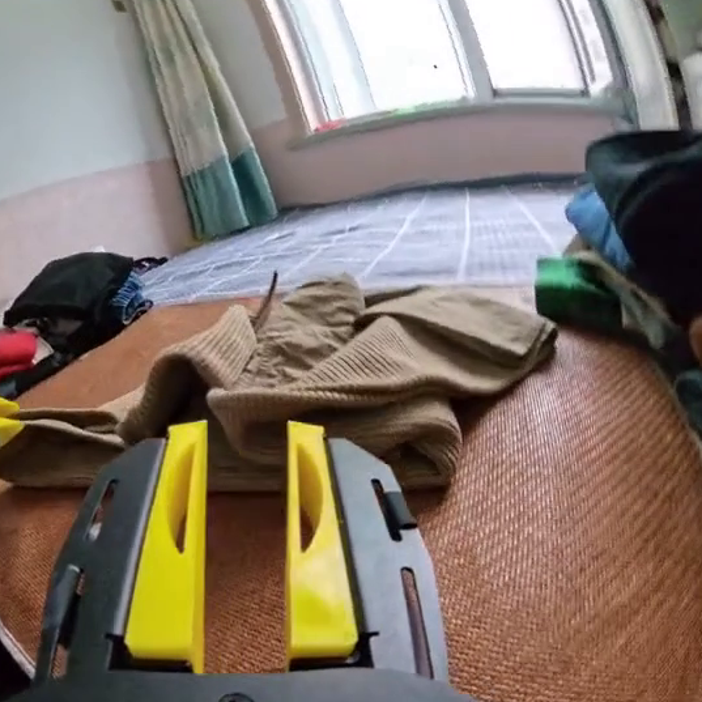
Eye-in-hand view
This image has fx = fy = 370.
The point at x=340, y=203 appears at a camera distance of 2440 mm.
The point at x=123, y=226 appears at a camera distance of 1985 mm.
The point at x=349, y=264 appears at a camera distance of 1011 mm.
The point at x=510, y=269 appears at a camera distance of 773 mm.
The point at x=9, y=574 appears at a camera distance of 214 mm.
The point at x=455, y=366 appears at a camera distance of 406 mm.
